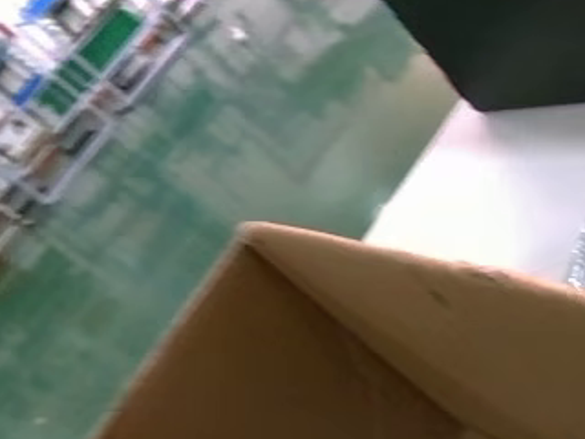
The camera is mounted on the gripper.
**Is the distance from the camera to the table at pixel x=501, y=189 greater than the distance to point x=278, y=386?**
yes

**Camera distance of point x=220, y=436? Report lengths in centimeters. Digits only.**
28.9

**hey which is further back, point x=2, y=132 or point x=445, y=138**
point x=2, y=132

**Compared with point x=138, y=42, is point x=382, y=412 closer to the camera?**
yes

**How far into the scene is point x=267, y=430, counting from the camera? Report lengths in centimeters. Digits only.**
29.9

